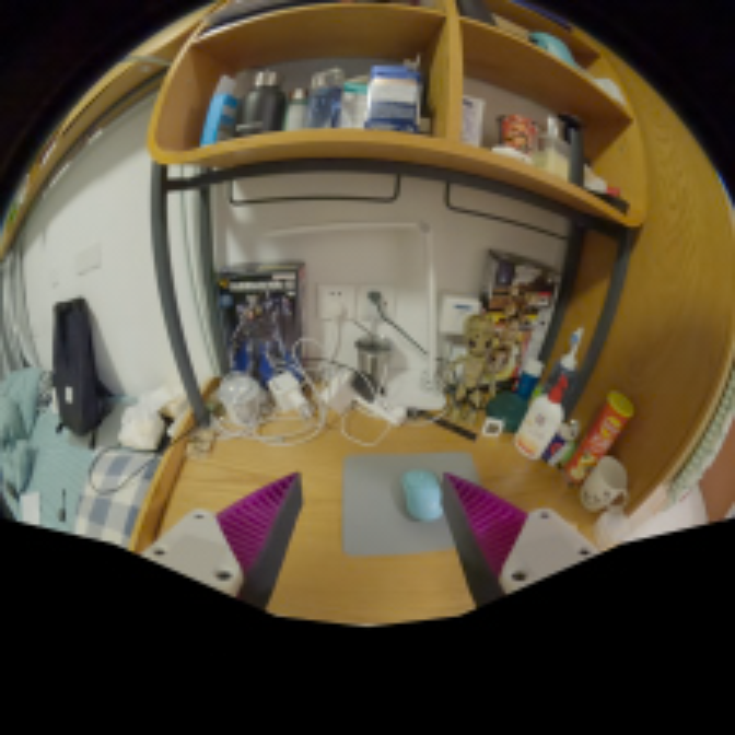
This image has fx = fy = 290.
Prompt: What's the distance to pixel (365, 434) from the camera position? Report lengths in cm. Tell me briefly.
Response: Estimated at 60.1 cm.

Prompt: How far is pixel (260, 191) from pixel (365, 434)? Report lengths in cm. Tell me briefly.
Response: Approximately 57.9 cm.

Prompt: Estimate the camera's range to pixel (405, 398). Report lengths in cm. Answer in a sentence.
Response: I'd estimate 67.7 cm.

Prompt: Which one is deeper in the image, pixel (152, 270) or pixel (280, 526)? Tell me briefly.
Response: Looks like pixel (152, 270).

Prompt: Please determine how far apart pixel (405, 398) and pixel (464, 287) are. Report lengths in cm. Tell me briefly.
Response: Just about 30.3 cm.

